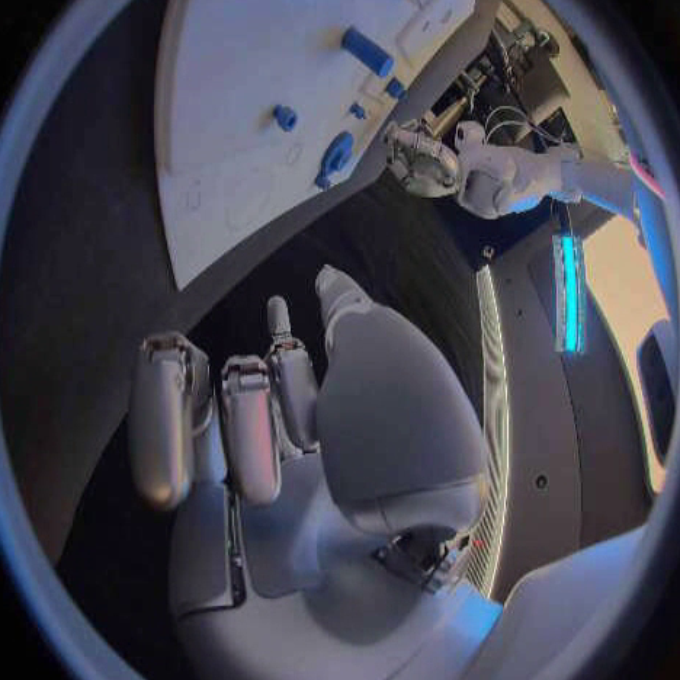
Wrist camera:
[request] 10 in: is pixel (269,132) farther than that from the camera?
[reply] No.
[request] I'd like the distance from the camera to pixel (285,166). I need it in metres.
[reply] The estimated depth of pixel (285,166) from the camera is 0.17 m.
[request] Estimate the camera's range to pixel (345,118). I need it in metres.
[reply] Along the camera's viewing axis, pixel (345,118) is 0.18 m out.
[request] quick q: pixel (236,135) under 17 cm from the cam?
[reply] Yes.
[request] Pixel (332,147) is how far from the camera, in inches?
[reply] The camera is separated from pixel (332,147) by 8 in.
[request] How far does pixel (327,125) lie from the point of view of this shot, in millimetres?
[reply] Pixel (327,125) sits 168 mm from the camera.
